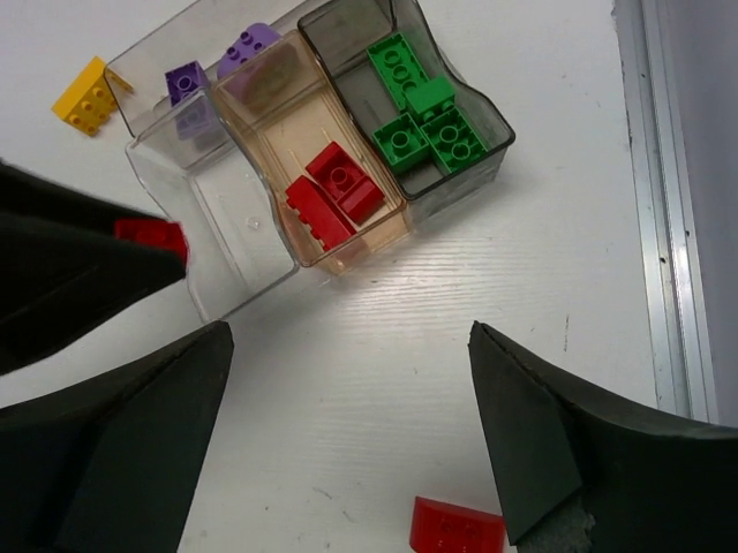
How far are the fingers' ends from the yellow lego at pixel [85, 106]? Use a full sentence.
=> The gap from the gripper tips to the yellow lego at pixel [85, 106] is around 39.1 cm.
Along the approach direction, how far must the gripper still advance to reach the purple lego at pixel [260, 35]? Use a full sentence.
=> Ignoring sideways offset, the purple lego at pixel [260, 35] is ahead of the fingertips along the gripper's axis by 29.5 cm.
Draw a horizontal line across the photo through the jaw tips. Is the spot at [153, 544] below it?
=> Yes.
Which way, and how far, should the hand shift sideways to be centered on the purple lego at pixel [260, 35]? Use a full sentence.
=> The off-center distance of the purple lego at pixel [260, 35] from the gripper centerline is 8.3 cm to the left.
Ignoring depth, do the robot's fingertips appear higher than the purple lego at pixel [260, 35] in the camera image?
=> No.
